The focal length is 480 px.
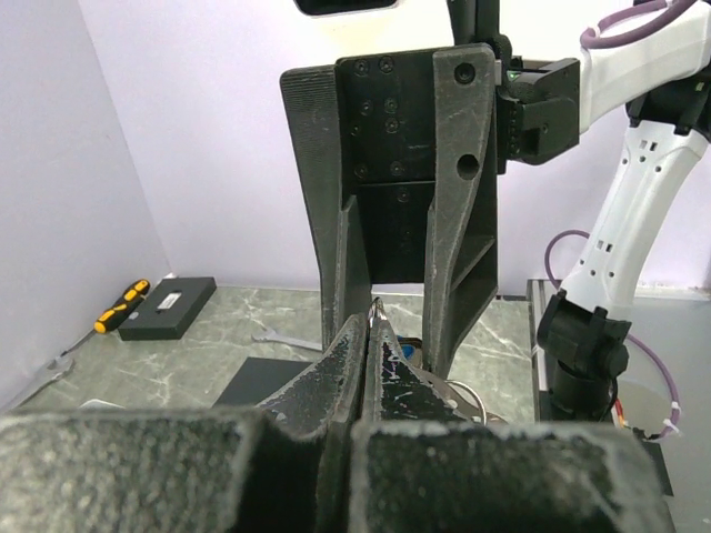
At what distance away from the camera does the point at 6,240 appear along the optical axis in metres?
0.697

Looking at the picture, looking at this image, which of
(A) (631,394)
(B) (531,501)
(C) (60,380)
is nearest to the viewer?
(B) (531,501)

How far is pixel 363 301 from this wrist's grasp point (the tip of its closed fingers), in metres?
0.044

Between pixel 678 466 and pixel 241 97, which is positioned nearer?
pixel 678 466

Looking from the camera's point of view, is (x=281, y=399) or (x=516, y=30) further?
(x=516, y=30)

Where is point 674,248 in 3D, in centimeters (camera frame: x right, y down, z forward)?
(50.4, -2.9, 71.4)

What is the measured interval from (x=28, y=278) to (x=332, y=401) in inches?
31.53

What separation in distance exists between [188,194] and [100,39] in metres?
0.280

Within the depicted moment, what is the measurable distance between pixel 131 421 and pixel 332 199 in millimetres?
149

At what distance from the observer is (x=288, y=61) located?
0.746 m

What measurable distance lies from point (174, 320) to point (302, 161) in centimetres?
68.3

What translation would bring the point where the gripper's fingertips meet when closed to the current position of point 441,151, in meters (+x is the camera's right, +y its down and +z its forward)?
(0.025, -0.059, 0.020)

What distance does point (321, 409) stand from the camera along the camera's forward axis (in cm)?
8.0

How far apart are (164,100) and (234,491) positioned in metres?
0.909

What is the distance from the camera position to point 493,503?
0.097 feet

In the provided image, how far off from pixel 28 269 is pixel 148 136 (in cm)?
29.8

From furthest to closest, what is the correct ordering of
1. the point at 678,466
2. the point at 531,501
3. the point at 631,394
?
1. the point at 631,394
2. the point at 678,466
3. the point at 531,501

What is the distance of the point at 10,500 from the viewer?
3.2 cm

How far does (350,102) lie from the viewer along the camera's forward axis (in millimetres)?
190

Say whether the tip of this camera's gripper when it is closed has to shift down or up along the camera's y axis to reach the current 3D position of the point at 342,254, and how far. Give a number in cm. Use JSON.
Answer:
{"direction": "up", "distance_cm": 2.3}

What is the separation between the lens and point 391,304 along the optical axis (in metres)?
0.806

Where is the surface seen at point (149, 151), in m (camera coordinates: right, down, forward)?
(-0.369, -0.207, 0.891)

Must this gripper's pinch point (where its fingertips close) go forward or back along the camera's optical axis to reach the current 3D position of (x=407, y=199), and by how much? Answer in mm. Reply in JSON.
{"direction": "forward", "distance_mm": 55}

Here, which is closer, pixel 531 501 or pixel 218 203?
pixel 531 501

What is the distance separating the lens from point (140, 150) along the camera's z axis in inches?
35.21

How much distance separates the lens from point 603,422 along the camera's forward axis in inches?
20.63

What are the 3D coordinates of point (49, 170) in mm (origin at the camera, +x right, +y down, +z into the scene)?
(-459, -145, 754)
